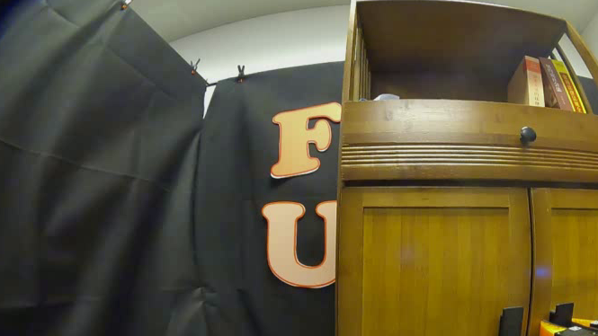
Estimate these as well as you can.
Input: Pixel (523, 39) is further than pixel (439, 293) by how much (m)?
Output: Just about 0.263 meters.
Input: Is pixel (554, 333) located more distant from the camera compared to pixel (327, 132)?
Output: Nope
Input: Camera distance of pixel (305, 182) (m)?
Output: Around 0.999 meters.
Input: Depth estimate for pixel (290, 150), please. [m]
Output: Maybe 1.069 meters.
